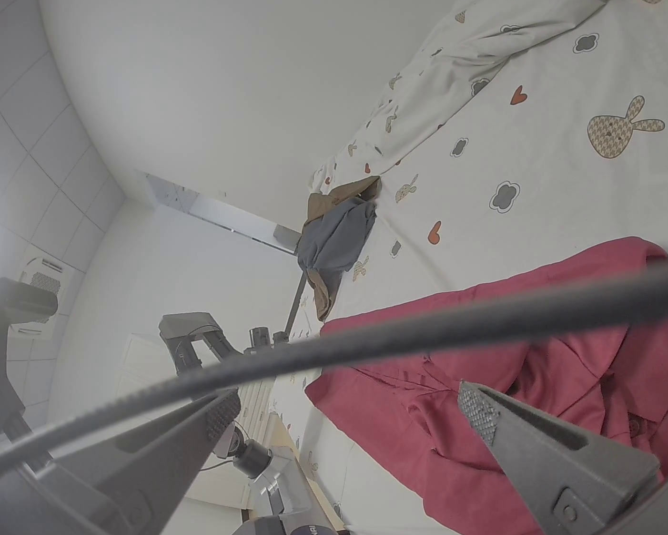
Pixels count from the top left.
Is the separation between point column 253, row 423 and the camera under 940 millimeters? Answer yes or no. no
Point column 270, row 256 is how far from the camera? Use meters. about 3.399 meters
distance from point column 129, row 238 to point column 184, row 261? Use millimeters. about 854 millimeters
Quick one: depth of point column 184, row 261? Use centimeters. about 291.1 centimeters
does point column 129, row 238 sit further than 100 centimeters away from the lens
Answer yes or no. yes
